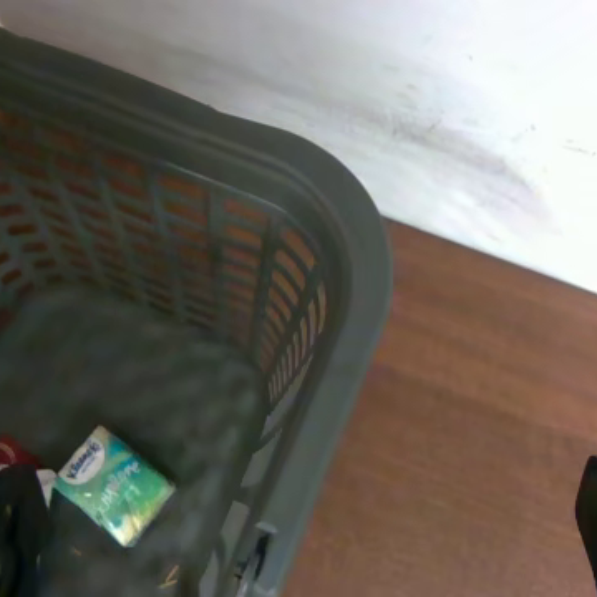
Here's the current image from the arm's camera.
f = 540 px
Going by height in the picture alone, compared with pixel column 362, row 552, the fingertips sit higher.
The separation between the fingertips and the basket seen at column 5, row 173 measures 31.9 cm.
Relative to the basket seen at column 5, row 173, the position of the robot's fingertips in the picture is lower.
